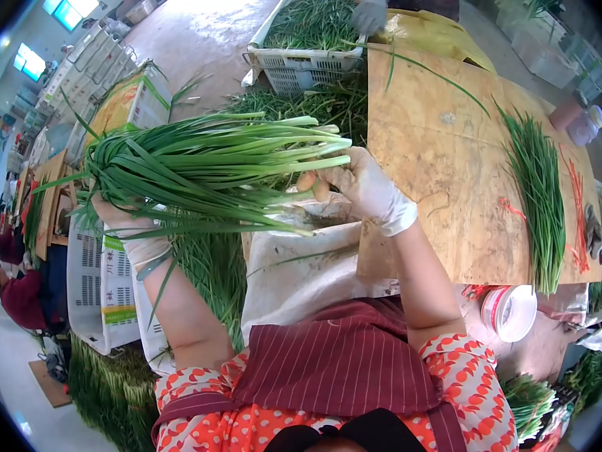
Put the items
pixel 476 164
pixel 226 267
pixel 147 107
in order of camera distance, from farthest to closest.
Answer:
pixel 147 107, pixel 226 267, pixel 476 164

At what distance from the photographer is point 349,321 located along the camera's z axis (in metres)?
0.27

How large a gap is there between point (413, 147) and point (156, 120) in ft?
4.24

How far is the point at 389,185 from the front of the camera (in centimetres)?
22.4

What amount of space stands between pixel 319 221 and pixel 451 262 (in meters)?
0.28

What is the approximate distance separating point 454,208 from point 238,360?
1.414 feet

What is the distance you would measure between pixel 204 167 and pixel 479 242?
457mm

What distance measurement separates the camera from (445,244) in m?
0.35

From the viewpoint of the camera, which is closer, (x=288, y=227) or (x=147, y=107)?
(x=288, y=227)

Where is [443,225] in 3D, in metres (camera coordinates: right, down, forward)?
(0.255, 0.000, 0.359)

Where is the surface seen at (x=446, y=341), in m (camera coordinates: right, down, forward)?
(0.166, 0.133, 0.202)

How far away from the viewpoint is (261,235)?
46.4cm

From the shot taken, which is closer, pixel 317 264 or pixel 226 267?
pixel 317 264

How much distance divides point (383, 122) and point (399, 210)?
27.8 centimetres

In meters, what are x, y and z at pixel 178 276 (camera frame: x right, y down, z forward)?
(-0.163, 0.066, 0.271)

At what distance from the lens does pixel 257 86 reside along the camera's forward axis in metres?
1.05

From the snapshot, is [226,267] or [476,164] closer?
[476,164]

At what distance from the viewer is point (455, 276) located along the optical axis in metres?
0.34

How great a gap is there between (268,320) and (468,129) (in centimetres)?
57.8

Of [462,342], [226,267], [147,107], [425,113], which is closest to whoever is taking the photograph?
[462,342]

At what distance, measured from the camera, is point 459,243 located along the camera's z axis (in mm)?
347

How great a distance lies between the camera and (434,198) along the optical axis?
37.1 cm

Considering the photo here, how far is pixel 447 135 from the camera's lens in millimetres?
387
